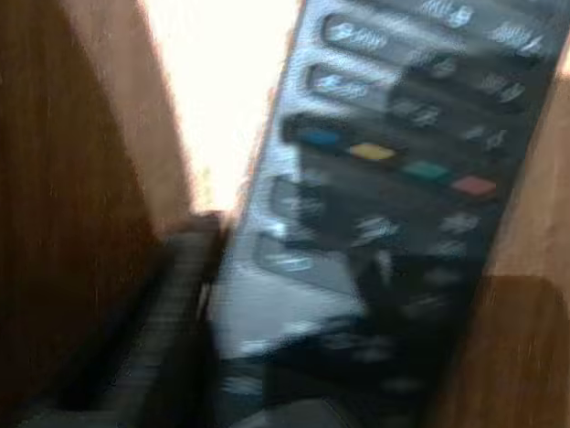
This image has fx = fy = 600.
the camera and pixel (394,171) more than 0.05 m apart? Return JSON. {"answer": true}
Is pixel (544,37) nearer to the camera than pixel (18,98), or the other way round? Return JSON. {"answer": "pixel (544,37)"}
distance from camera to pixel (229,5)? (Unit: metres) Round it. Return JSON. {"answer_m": 0.12}
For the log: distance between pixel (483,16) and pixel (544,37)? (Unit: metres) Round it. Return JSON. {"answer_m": 0.01}
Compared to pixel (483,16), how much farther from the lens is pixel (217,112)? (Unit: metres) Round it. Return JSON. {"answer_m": 0.02}
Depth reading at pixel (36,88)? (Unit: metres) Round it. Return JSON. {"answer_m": 0.12}
